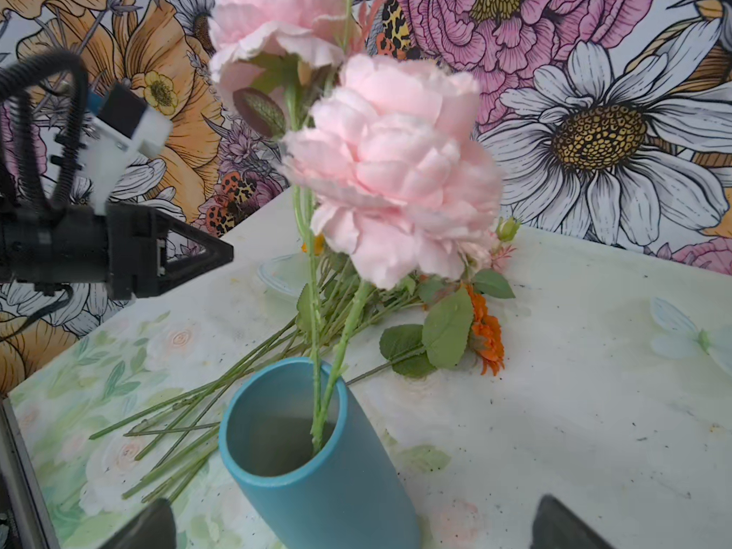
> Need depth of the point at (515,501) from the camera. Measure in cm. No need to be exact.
I'd say 32 centimetres.
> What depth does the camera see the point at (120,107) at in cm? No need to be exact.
I'd estimate 27 centimetres.
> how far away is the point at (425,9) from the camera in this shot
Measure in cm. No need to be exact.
Close to 55 centimetres.
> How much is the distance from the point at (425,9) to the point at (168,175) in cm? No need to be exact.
approx 53 centimetres
